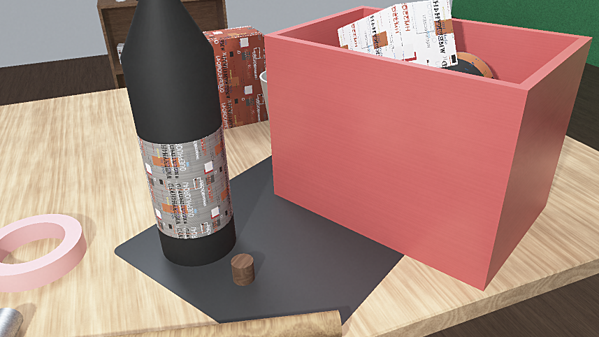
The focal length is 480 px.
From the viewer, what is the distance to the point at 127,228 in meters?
0.610

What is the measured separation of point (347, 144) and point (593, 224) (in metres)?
0.328

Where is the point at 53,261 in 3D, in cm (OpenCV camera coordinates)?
(-26.7, 10.1, 52.1)

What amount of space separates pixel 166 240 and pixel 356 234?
8.81 inches

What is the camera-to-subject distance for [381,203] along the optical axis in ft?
1.776

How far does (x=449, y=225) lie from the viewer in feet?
1.609

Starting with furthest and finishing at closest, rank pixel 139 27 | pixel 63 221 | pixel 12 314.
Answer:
pixel 63 221
pixel 12 314
pixel 139 27

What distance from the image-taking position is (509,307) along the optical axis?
5.627 feet

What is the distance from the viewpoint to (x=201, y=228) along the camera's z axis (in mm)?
520

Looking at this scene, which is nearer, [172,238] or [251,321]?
[251,321]

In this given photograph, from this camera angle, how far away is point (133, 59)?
43.2cm

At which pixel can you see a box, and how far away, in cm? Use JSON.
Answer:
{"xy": [406, 33], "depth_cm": 48.8}

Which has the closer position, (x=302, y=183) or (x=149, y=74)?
(x=149, y=74)

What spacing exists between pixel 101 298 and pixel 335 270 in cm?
25.0

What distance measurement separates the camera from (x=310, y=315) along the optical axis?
0.441 meters

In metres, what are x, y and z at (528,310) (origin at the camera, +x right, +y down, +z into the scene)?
(0.817, 0.507, 1.698)

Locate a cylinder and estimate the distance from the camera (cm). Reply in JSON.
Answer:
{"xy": [242, 269], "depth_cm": 50.2}

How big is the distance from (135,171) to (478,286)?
51.3 cm

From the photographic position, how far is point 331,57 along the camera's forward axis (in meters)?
0.506
